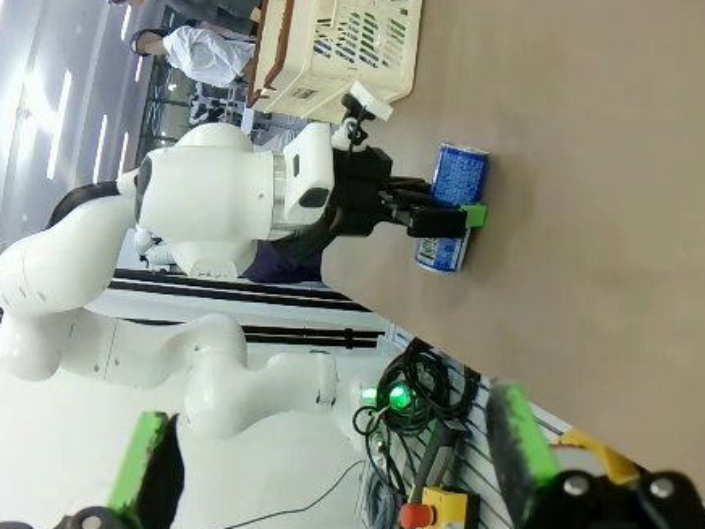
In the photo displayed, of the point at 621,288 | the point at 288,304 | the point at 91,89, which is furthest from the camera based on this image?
the point at 91,89

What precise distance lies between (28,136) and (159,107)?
1707 millimetres

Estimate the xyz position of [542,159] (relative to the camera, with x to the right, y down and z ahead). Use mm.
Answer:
(174, -95, 509)

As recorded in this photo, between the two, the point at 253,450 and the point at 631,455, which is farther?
the point at 253,450

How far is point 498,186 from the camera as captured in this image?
0.581 meters

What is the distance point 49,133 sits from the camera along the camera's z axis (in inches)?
136.87

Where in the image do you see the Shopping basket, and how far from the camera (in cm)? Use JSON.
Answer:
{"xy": [354, 4], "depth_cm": 78.3}

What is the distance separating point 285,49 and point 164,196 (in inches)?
14.11

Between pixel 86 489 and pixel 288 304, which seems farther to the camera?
pixel 288 304

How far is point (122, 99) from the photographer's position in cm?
459.6

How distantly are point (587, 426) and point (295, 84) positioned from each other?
2.132ft

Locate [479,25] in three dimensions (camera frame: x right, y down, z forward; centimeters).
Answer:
(15.2, -28.4, 64.5)

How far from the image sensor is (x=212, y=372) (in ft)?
3.074

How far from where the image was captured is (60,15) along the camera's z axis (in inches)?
129.15

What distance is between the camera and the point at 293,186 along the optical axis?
20.48 inches

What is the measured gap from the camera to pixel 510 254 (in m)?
0.546

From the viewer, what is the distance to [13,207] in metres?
3.154

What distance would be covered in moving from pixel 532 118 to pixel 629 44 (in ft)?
0.458
